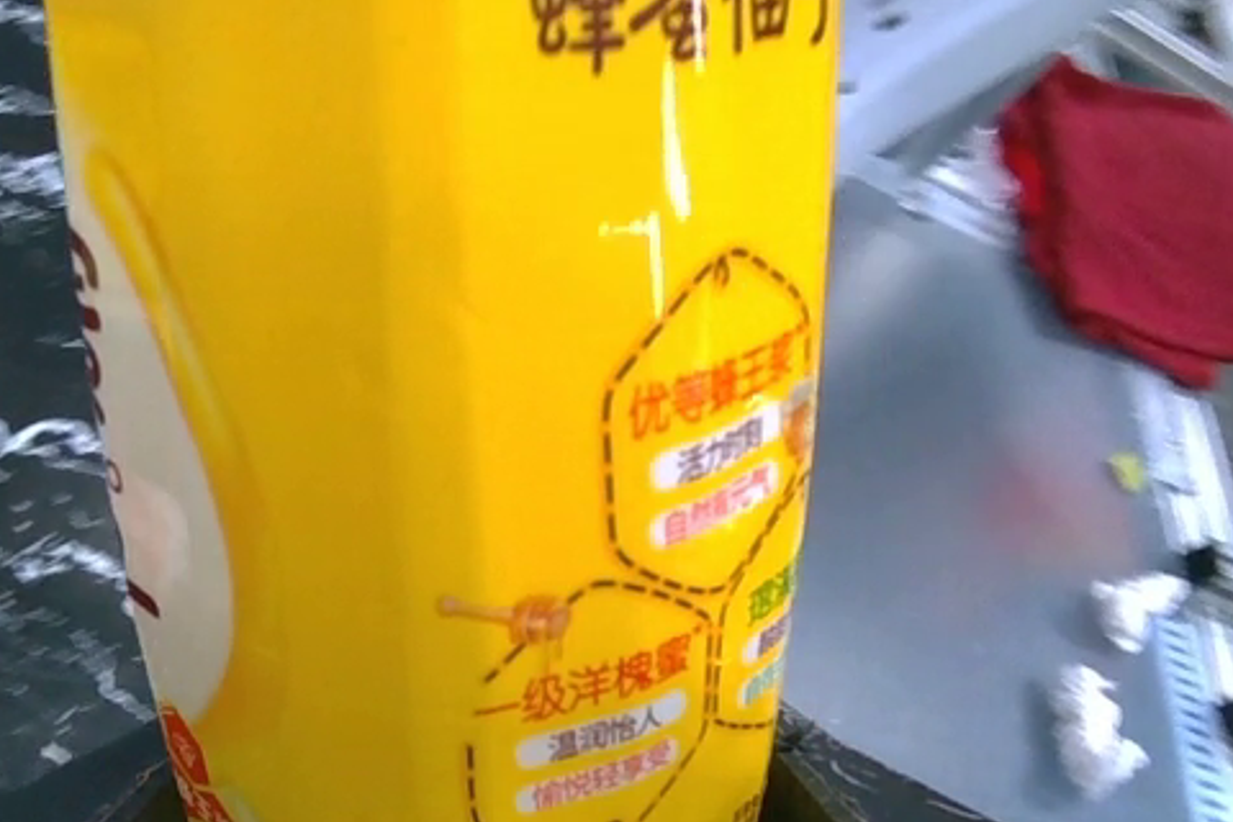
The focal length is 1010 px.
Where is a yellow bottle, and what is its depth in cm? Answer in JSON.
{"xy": [448, 209], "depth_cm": 5.6}
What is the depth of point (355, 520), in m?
0.07
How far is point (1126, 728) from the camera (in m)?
0.58
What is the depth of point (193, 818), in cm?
9.0
